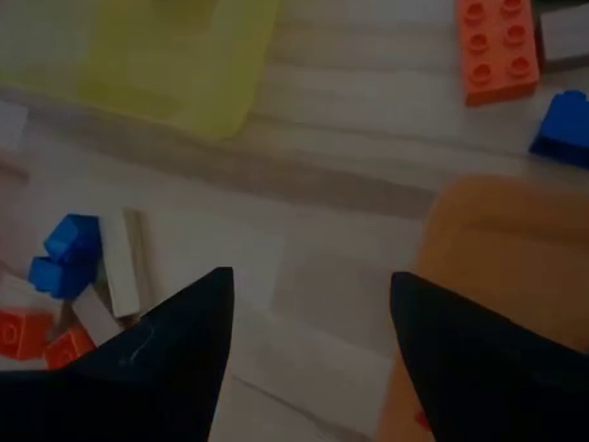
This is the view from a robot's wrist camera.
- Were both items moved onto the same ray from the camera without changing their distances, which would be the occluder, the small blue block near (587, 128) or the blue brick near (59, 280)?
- The small blue block
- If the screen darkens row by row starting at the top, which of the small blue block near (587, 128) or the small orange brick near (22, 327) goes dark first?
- The small blue block
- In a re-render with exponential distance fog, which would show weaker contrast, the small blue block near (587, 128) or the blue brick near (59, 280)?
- The blue brick
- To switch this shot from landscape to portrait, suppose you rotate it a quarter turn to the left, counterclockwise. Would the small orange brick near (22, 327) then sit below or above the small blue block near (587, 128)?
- Below
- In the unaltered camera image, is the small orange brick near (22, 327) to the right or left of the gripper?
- Left
